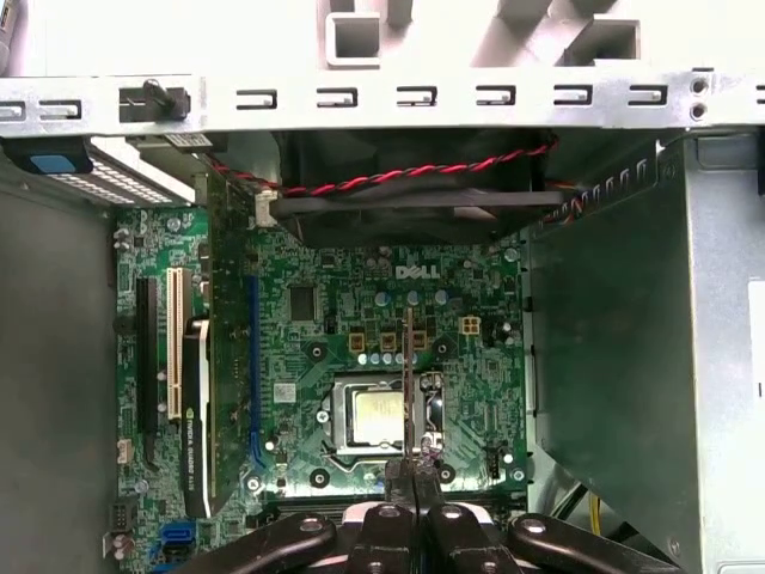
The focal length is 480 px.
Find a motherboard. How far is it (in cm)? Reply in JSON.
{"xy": [267, 347], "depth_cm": 28.3}
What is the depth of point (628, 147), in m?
0.177
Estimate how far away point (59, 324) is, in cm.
23.6
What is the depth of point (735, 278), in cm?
14.6
